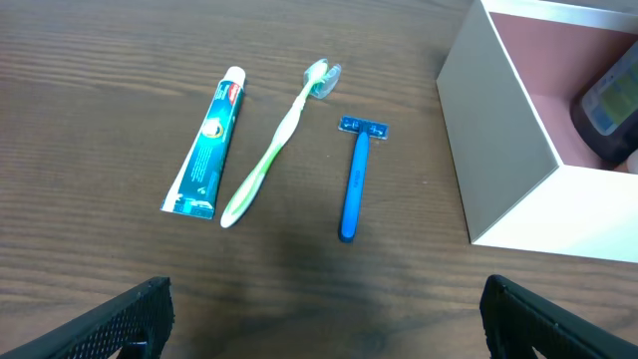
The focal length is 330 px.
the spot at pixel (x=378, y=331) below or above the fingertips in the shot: Below
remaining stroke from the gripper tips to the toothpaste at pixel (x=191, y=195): 4.8 inches
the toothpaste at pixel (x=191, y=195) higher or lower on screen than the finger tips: Higher
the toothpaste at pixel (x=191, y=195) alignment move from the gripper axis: Left: 3.4 inches / down: 1.3 inches
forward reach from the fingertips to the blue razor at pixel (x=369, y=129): 7.9 inches
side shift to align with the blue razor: Right: 1.7 inches
